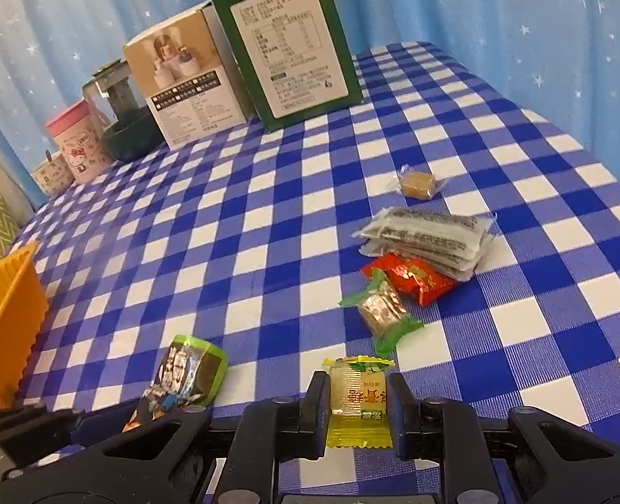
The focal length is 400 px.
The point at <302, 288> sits 0.279 meters from the camera.
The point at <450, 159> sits 0.333 meters from the camera.
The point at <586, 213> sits 0.237 meters from the camera.
